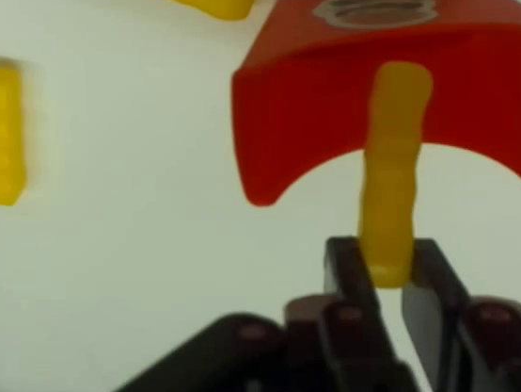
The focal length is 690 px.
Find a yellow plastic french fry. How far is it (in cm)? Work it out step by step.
Location: (402, 86)
Edge pixels: (364, 171), (415, 177)
Apparent span = √((415 − 364)² + (177 − 171)²) = 51 px
True span ≈ 1.2 cm
Depth = focal length × true span ÷ apparent span = 690 × 1.2 ÷ 51 = 16.2 cm
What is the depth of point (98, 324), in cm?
30.4
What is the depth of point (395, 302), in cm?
28.3
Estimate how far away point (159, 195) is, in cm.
26.1
